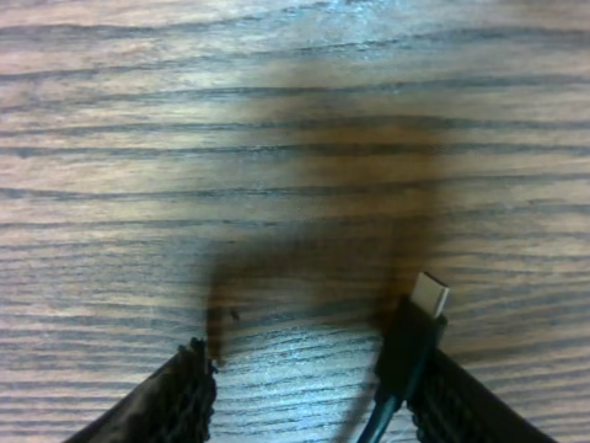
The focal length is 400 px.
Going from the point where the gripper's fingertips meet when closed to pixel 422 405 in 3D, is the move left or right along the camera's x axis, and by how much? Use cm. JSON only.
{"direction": "right", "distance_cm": 2.3}

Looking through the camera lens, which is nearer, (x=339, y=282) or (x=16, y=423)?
(x=339, y=282)

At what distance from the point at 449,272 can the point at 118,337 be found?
8.6 centimetres

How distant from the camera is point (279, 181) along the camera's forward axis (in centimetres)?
9.2

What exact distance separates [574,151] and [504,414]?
5.9 centimetres

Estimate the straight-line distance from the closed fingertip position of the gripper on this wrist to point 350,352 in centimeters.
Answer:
1.0

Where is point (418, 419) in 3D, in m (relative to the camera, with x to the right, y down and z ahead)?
(0.029, 0.047, 0.093)

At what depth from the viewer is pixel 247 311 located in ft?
0.333

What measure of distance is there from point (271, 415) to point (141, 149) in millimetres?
76

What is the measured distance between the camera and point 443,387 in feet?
0.251

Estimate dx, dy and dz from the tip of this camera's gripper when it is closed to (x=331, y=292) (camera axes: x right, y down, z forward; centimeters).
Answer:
(0.3, -1.7, 0.3)

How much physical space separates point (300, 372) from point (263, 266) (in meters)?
0.031

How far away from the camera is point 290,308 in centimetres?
10.0

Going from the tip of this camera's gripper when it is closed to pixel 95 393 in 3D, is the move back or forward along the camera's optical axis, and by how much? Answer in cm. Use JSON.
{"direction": "forward", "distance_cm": 1.8}

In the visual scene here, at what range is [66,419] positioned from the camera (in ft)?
0.380

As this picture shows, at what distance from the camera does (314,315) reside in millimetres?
100

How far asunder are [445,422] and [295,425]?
0.047m

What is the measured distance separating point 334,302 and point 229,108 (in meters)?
0.052

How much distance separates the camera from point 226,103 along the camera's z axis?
8.9cm

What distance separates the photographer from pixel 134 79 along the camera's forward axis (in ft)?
0.296

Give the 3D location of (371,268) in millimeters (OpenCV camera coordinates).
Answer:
(19, 11, 95)

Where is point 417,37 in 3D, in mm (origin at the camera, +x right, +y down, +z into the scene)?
(26, -39, 82)

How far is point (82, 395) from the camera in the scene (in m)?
0.113
